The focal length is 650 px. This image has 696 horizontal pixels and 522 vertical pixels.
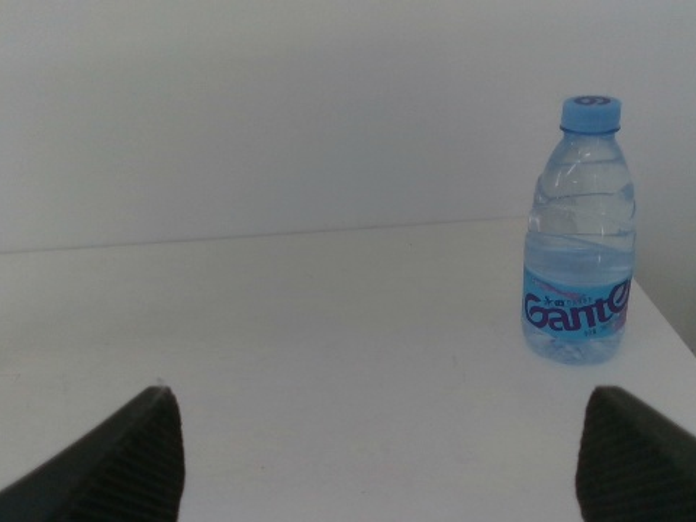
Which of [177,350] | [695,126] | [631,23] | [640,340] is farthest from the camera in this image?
[695,126]

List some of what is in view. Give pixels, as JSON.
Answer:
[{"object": "water bottle", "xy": [579, 231]}]

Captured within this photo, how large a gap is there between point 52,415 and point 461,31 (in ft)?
1.377

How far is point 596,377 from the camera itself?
1.312 ft

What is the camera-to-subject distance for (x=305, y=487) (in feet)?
1.100

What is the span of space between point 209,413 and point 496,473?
0.560 ft

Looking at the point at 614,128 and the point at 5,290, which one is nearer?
the point at 614,128

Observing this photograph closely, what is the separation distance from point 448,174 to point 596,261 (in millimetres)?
238

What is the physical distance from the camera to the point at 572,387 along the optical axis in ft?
1.285

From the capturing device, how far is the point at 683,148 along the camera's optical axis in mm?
594

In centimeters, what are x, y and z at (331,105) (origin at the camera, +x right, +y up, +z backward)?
(-1.4, 13.5, -56.8)

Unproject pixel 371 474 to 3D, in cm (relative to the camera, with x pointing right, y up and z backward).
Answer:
(1.2, -11.1, -34.0)

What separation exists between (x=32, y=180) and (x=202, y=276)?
187 millimetres

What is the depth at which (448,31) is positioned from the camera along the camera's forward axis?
54.2cm

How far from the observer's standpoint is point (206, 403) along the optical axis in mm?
404

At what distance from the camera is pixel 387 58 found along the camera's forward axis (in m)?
0.551

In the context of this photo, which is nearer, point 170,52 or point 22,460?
point 22,460

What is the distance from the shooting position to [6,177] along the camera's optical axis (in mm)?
595
